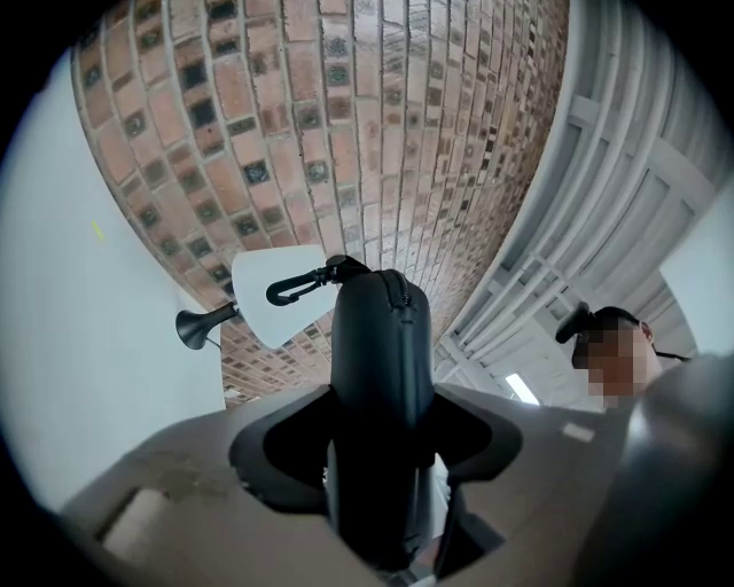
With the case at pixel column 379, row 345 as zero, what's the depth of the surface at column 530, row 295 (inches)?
45.3
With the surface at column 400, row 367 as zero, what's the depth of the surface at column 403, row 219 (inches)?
17.2
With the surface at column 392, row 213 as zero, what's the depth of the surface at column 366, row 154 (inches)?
-6.4
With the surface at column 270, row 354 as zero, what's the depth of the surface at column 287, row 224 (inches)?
-12.3
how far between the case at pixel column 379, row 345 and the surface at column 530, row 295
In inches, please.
71.7
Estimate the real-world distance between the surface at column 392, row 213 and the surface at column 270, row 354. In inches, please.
29.1
